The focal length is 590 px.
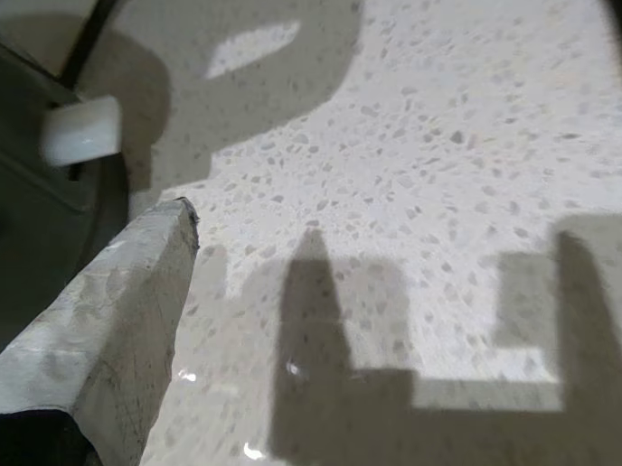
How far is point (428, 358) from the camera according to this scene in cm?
16.0

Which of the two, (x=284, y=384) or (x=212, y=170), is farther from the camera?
(x=212, y=170)

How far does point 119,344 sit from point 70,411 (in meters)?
0.014

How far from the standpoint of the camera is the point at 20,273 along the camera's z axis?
172mm

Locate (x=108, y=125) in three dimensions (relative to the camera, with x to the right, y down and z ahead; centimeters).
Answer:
(-5.5, -2.9, 16.8)

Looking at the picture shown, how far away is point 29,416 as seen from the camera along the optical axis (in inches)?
2.79

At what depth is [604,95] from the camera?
0.176 metres

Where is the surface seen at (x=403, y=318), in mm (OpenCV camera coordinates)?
(27, 25, 167)

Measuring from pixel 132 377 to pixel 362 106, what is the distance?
138 millimetres

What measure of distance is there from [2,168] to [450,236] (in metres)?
0.122

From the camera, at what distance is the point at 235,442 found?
0.167m

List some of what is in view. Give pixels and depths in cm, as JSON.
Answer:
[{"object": "counter", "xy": [423, 93], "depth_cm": 19.7}]

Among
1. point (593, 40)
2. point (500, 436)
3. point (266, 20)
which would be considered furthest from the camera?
point (266, 20)

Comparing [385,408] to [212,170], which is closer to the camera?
[385,408]

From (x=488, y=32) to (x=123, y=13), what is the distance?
15.4 cm

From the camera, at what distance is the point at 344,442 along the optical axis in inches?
6.21

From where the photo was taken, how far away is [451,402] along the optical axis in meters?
0.153

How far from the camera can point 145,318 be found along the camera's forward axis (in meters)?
0.094
